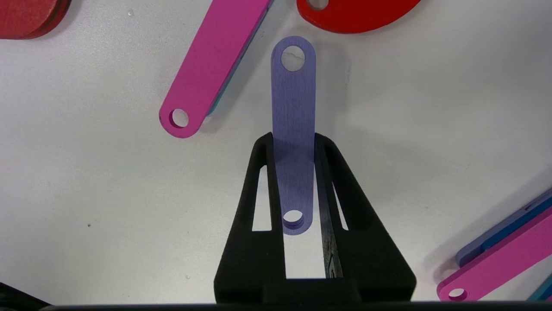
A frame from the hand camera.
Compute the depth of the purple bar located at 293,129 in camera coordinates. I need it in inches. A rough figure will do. Around 5 in.
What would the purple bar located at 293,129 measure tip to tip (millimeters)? Around 91 mm.
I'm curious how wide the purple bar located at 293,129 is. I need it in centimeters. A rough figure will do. Around 2 cm.
